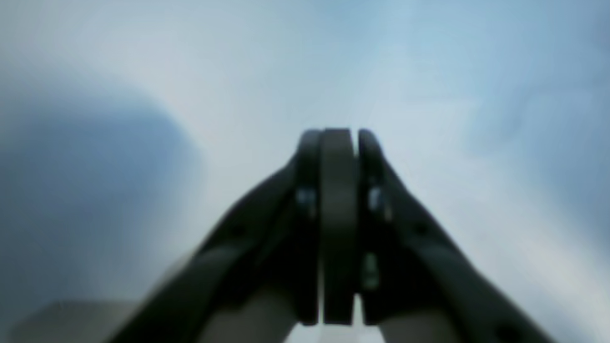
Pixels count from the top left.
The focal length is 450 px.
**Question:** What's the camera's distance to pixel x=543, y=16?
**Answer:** Depth: 16.9 centimetres.

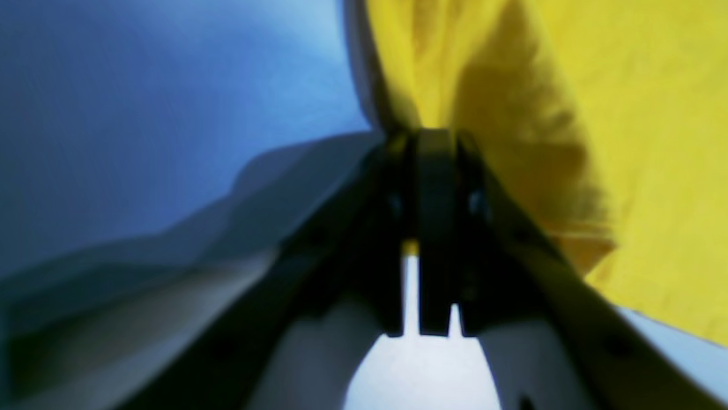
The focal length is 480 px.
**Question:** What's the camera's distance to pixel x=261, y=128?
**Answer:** Depth: 10.9 centimetres.

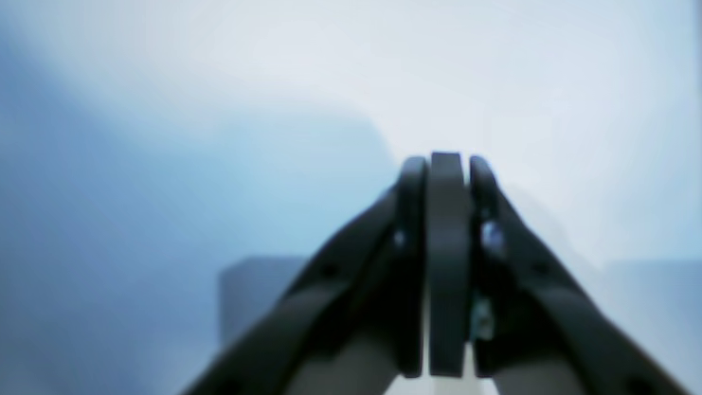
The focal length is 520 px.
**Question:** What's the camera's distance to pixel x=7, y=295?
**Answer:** Depth: 16.6 centimetres.

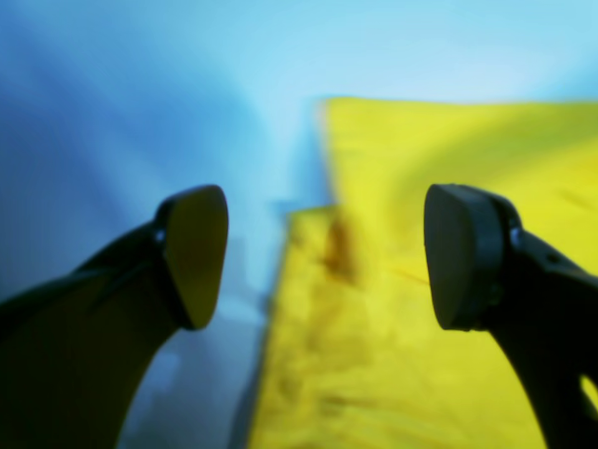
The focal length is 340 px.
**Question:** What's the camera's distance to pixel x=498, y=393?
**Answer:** Depth: 19.3 centimetres.

